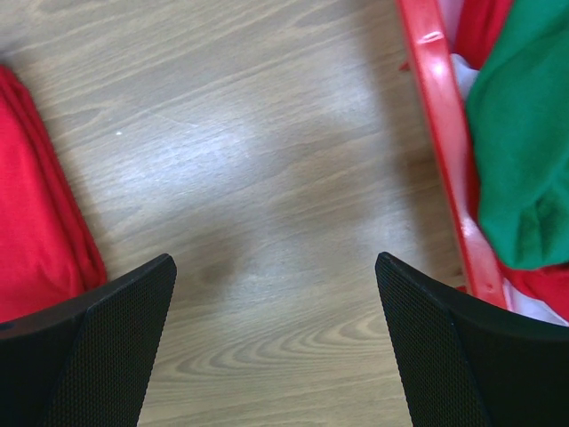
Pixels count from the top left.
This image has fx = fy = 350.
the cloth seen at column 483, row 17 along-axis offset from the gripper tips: 77 millimetres
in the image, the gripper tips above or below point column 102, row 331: above
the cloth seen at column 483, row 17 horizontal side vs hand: right
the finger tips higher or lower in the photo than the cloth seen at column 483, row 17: lower
